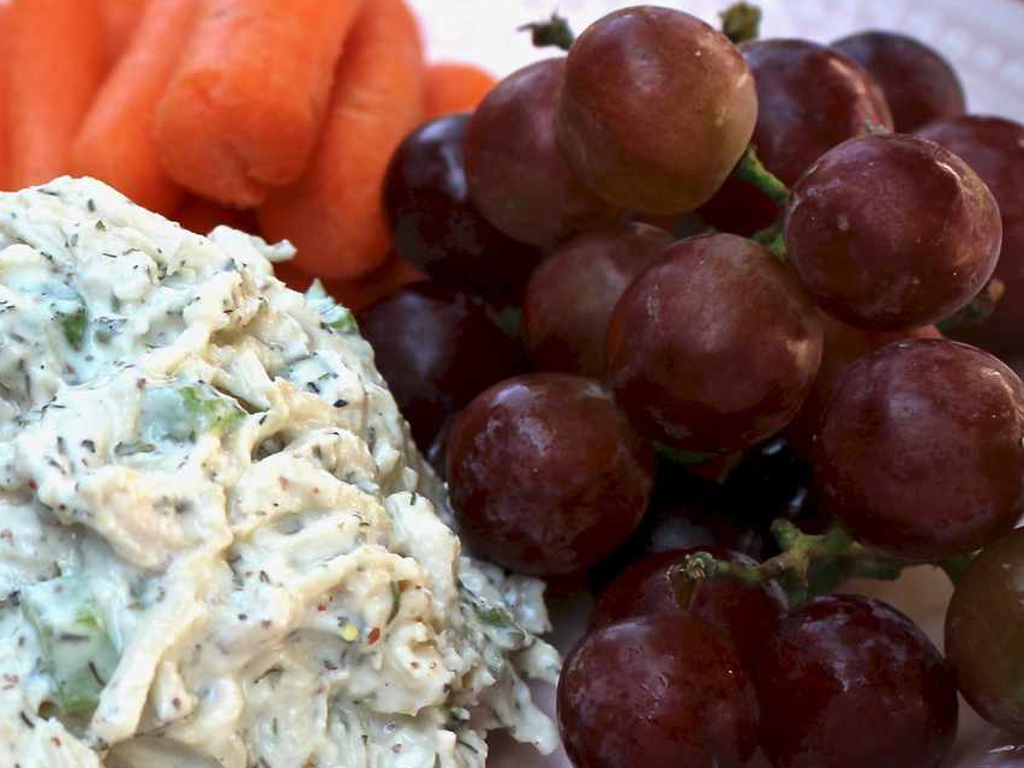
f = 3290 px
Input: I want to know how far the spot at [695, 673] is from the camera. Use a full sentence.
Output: The camera sees the spot at [695, 673] at a depth of 30.7 cm.
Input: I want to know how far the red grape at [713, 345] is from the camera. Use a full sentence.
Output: The camera sees the red grape at [713, 345] at a depth of 31.7 cm.
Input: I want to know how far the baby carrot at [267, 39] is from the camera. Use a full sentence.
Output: The camera sees the baby carrot at [267, 39] at a depth of 38.9 cm.
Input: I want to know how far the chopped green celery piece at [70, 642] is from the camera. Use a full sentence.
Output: The camera sees the chopped green celery piece at [70, 642] at a depth of 30.9 cm.
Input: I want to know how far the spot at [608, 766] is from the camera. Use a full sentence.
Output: The camera sees the spot at [608, 766] at a depth of 30.9 cm.
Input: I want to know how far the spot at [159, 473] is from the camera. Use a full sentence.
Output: The camera sees the spot at [159, 473] at a depth of 31.3 cm.
